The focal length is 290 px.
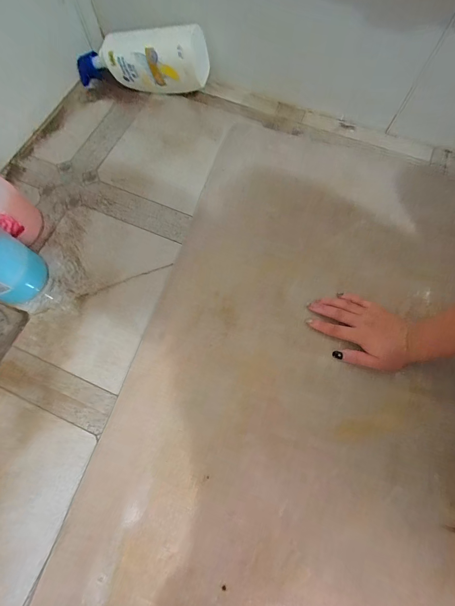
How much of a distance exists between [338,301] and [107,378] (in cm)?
34.8

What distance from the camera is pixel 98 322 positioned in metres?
0.432

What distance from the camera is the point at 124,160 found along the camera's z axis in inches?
21.04

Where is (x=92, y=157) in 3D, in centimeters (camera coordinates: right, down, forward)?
(-25.0, -26.9, 53.5)

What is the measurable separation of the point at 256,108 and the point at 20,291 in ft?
1.764

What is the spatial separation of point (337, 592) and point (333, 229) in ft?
1.542

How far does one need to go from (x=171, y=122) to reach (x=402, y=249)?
48.2 centimetres

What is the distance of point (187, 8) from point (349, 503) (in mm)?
881

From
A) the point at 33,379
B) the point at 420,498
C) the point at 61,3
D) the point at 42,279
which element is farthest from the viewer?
the point at 61,3

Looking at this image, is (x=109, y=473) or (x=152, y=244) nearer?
(x=109, y=473)

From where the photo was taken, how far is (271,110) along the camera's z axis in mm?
565

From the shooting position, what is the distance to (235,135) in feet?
1.825

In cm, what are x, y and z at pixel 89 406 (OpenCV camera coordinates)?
(-18.7, 14.1, 39.4)

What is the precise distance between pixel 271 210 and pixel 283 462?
380mm

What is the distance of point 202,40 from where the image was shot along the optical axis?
1.687 feet

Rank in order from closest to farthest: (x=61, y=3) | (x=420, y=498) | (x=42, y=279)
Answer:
1. (x=420, y=498)
2. (x=42, y=279)
3. (x=61, y=3)

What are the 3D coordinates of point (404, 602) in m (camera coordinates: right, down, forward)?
(0.200, 0.339, 0.328)

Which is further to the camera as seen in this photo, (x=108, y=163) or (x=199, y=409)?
(x=108, y=163)

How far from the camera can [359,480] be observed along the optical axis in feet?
1.168

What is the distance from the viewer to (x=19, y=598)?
325 mm

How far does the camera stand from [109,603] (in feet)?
1.051

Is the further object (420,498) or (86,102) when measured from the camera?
(86,102)

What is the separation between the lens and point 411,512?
350mm
